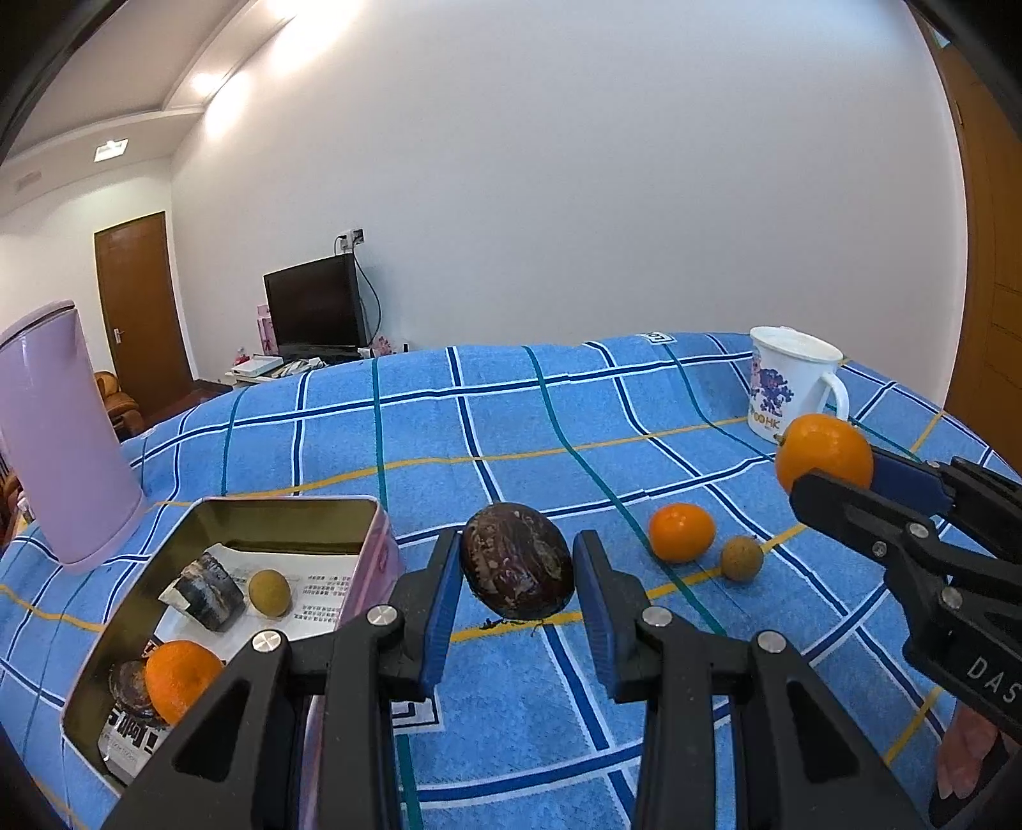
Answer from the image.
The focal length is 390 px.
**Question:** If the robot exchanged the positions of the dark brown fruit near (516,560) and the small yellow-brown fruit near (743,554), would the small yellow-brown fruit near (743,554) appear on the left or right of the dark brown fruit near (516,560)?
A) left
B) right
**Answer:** A

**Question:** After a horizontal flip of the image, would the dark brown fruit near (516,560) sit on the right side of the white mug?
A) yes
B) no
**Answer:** A

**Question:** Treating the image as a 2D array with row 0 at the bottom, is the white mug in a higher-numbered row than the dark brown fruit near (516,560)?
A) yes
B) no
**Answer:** A

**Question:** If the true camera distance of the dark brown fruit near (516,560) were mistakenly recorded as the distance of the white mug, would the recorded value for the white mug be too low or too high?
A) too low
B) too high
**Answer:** A

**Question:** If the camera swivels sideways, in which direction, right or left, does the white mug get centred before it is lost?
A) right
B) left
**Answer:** A

